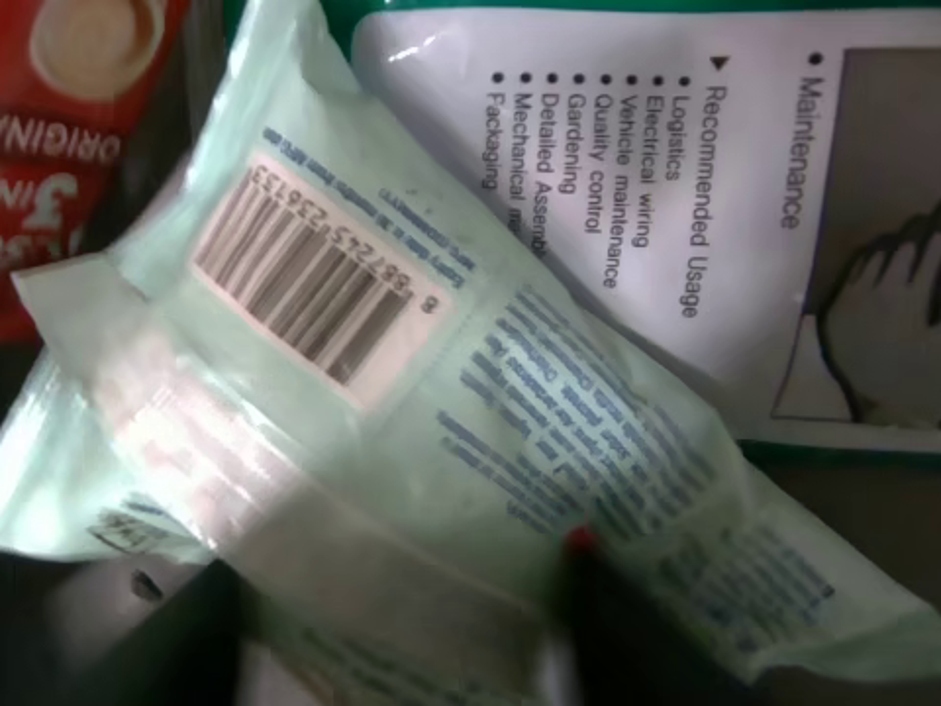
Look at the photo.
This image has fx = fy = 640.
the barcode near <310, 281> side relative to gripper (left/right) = left
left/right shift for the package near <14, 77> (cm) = 4 to the left
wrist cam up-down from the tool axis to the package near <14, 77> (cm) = 7 up
